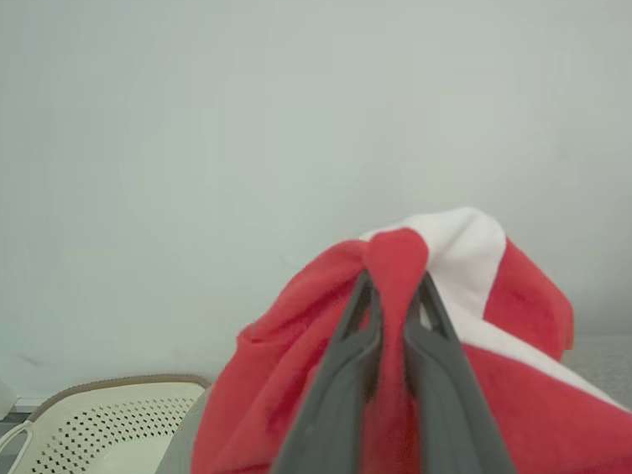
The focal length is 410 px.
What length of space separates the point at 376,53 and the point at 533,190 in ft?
0.64

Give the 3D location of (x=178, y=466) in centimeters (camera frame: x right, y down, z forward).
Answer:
(-10.2, 17.1, 32.1)

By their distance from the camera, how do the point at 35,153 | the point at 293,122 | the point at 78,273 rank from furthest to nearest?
the point at 78,273 > the point at 35,153 > the point at 293,122

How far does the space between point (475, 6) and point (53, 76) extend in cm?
34.6

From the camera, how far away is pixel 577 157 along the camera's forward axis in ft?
1.13

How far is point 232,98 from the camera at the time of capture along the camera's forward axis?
1.180ft

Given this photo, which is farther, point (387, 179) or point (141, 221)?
point (141, 221)

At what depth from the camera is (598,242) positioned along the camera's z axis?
1.272 ft

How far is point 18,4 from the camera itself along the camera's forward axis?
0.34 metres

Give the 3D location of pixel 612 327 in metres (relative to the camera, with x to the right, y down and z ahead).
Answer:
(0.357, 0.111, 0.447)

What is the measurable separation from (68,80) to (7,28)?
0.178ft

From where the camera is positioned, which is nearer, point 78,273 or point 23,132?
point 23,132

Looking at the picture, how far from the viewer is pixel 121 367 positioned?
58.1 centimetres

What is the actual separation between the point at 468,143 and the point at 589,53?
0.390 feet

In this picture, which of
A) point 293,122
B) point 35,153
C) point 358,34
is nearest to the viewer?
point 358,34

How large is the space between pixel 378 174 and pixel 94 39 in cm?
25.3

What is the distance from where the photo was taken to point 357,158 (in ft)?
1.23

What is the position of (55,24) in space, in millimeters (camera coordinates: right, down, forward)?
(-202, -166, 344)

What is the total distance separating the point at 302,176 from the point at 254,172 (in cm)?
4.4

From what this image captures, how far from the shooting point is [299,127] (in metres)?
0.37

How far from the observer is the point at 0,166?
42.6 cm

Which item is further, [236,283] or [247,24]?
[236,283]

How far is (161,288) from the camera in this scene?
19.43 inches
